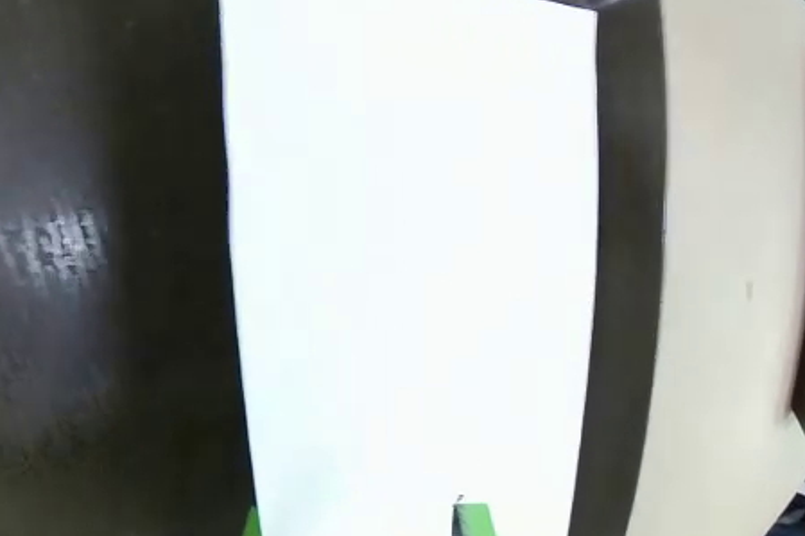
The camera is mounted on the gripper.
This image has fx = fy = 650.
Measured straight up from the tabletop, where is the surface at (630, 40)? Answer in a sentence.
It's 22 mm up.
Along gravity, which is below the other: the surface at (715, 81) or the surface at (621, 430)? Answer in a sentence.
It's the surface at (715, 81).
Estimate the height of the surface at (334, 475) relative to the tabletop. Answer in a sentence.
Its height is 15 mm.
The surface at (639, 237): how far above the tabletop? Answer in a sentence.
It's 25 mm up.
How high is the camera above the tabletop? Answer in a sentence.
The camera is at 165 mm.
